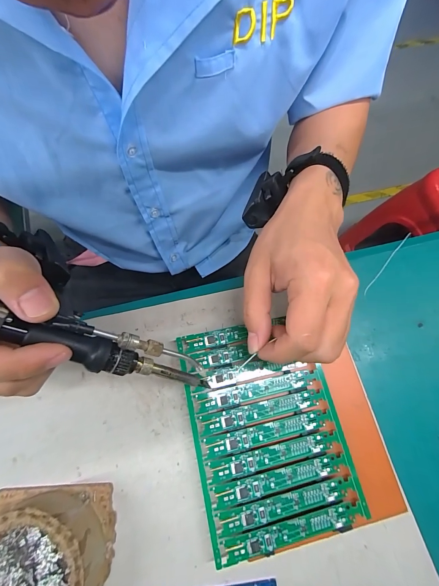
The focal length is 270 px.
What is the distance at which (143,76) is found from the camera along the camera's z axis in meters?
0.181

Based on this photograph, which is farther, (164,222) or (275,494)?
(164,222)

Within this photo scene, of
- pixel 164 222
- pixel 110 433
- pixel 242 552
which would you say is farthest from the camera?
pixel 164 222

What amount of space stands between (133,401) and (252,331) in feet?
0.408

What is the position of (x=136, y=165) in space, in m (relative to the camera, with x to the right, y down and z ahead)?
(-0.085, -0.131, 0.280)

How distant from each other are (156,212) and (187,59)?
0.165 meters

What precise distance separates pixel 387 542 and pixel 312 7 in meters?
0.406

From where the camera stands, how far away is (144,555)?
20.6cm

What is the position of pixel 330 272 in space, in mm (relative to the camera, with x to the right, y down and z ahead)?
(71, -13, 174)

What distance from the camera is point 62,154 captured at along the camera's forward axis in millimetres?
256

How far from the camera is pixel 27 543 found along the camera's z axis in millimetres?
201

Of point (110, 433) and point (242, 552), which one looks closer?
point (242, 552)

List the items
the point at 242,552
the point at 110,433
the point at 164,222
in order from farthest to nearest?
the point at 164,222, the point at 110,433, the point at 242,552

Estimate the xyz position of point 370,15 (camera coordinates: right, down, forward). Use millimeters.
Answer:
(130, -239, 236)

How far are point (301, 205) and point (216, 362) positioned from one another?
0.490 ft

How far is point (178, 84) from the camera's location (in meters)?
0.219

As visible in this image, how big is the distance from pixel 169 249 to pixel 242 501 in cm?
31.0

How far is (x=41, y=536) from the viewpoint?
20.2 cm

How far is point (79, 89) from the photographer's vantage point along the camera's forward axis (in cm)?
20.8

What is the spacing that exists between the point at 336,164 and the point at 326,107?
0.306 ft

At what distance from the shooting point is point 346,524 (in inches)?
8.14

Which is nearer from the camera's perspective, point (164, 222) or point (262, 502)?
point (262, 502)

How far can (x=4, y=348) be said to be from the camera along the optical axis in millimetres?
142
